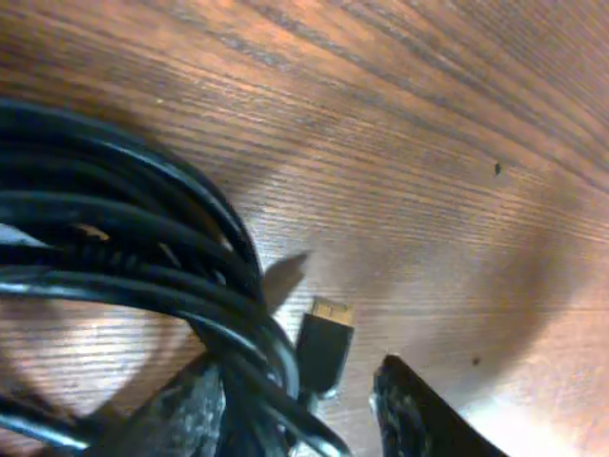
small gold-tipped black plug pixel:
326,342
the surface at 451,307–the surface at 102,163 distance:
14.9 cm.
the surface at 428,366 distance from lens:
18.0 cm.
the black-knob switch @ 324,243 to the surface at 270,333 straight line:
Not visible.
